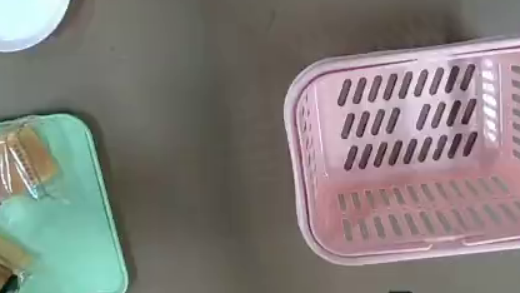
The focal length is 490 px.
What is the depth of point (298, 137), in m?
0.44
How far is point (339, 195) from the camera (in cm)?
57.9
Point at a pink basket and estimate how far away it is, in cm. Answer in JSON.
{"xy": [450, 149], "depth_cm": 58.9}
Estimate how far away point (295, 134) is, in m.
0.44
